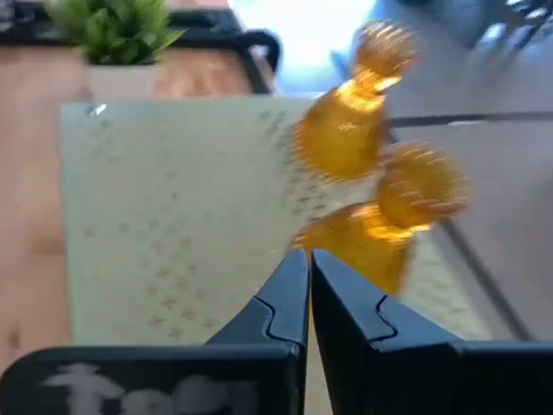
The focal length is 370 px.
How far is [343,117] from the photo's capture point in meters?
0.247

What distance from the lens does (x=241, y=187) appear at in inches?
9.57

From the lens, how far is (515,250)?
1676 millimetres

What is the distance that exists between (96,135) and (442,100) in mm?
2385

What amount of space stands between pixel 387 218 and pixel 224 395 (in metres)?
0.142

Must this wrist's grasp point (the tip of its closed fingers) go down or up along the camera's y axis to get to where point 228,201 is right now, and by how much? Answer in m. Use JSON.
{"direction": "up", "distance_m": 0.022}

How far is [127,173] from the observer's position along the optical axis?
0.228 m

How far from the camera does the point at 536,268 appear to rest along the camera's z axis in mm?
1646

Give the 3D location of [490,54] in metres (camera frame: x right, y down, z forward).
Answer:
(1.615, -1.154, 2.790)

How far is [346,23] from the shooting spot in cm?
255.4

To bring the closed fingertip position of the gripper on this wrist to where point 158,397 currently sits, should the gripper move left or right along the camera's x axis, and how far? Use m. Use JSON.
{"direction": "left", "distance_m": 0.023}

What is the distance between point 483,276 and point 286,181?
5.185ft

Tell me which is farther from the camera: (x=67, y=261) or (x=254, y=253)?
(x=254, y=253)

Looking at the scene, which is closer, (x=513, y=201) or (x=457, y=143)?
(x=513, y=201)

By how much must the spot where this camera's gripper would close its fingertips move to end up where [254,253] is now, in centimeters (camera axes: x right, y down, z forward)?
(-2.5, 0.8, 10.8)

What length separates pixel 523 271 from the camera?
63.53 inches

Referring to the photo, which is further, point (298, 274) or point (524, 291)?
point (524, 291)

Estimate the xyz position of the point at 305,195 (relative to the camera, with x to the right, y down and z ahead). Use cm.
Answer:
(2.0, -0.8, 25.2)

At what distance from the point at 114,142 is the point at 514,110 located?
277.0 centimetres

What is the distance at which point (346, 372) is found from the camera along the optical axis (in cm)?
7.4

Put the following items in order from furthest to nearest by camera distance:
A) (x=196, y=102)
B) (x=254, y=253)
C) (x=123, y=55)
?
1. (x=123, y=55)
2. (x=196, y=102)
3. (x=254, y=253)

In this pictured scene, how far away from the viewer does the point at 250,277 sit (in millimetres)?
208

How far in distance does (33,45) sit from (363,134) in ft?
1.491

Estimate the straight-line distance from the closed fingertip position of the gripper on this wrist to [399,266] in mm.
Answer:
99

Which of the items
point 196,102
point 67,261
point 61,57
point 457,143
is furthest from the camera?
point 457,143

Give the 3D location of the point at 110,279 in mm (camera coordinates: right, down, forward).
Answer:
(-83, 36, 188)

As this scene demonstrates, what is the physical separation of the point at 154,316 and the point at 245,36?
47.9 centimetres
